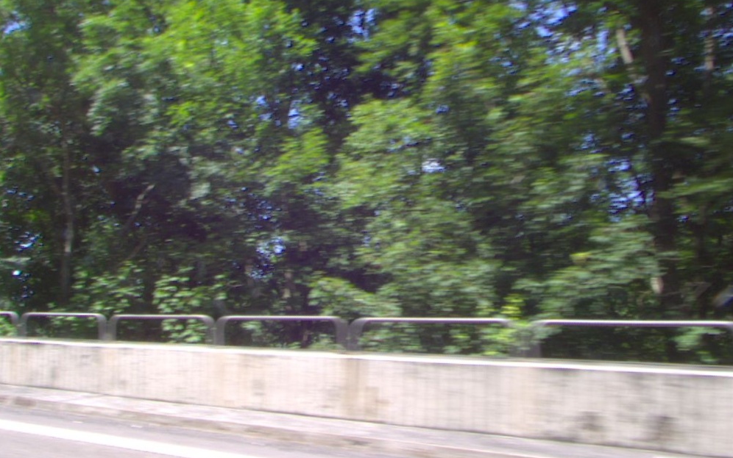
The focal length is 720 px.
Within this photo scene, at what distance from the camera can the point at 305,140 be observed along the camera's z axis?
16.7 metres

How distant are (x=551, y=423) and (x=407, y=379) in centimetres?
153

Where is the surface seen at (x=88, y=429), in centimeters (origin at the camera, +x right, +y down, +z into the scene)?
(-316, 219, 792)

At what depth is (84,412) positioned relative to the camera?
8.87 meters

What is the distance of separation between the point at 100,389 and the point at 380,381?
176 inches

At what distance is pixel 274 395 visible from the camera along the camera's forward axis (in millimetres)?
8311

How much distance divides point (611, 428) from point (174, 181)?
1009 centimetres

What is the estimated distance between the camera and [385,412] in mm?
7593

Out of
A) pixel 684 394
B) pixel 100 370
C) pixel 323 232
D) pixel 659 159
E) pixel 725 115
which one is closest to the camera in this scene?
pixel 684 394

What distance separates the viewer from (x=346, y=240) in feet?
56.3

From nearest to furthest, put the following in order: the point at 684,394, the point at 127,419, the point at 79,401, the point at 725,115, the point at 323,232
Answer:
the point at 684,394 < the point at 127,419 < the point at 79,401 < the point at 725,115 < the point at 323,232

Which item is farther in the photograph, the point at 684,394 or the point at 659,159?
the point at 659,159

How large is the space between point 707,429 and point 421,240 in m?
9.13

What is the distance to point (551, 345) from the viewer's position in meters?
12.7

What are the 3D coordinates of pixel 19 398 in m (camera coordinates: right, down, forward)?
(-4.81, 2.25, 9.62)

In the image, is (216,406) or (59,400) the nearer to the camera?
(216,406)

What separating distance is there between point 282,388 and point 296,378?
0.21m

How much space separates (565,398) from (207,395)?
4408 mm

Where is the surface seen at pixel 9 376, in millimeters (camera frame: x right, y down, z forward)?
(-5535, 2180, 10799)

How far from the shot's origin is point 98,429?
26.2ft

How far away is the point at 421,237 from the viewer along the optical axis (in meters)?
14.3

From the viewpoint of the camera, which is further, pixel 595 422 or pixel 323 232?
pixel 323 232

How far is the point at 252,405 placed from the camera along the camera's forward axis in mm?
8448
